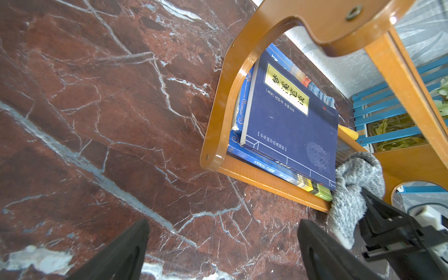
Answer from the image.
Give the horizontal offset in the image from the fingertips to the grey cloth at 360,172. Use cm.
Right: 24 centimetres
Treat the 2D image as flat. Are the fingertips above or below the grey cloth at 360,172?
Below
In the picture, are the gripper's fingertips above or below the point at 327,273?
Above
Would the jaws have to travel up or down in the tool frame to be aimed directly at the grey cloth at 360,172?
Down
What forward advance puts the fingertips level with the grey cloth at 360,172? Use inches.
6 inches
